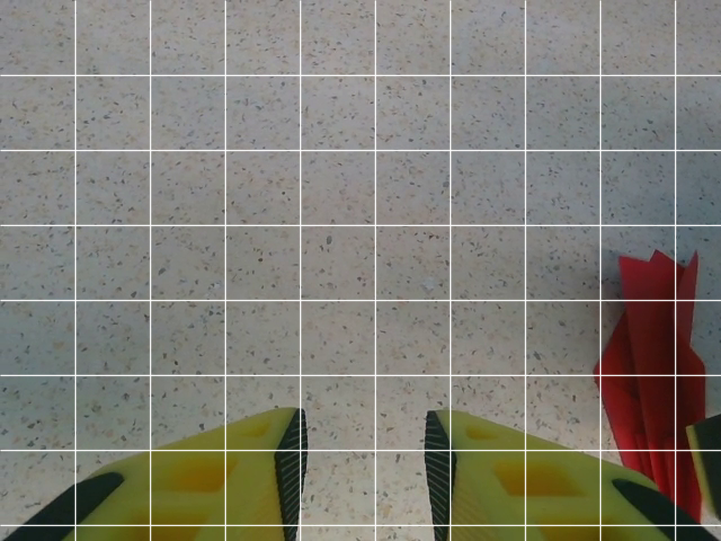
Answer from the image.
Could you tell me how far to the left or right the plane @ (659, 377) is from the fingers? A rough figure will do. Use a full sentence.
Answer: In the left-right direction, the plane @ (659, 377) is displaced from the claw by 16 centimeters to the right.
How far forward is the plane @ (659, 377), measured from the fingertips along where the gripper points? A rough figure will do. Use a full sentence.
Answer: The gripper's remaining advance to be level with the plane @ (659, 377) is 13 centimeters.
